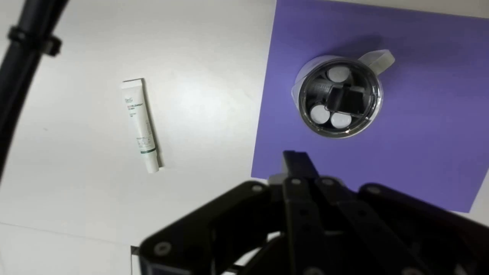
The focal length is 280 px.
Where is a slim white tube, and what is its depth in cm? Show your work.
Position in the image: (131, 86)
Opposite edges: (130, 80), (150, 172)
Span in pixels = √((150 - 130)² + (172 - 80)²) = 94 px
Real span ≈ 14.2 cm
Distance from the camera = focal length · real span / span in pixels = 280 · 14.2 / 94 = 42.3 cm
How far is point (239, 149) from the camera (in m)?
0.431
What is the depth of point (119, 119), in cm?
44.0
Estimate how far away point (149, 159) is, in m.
0.434
